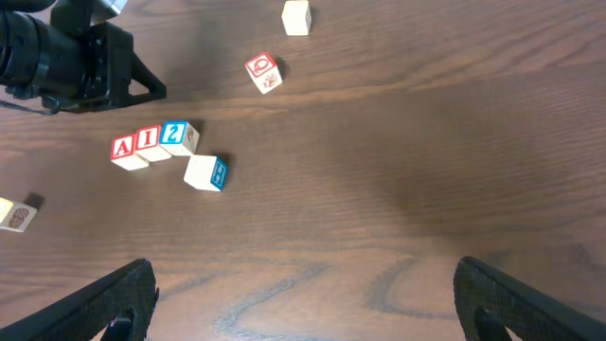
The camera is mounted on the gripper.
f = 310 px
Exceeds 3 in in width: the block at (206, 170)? No
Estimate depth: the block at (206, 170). 31.8 cm
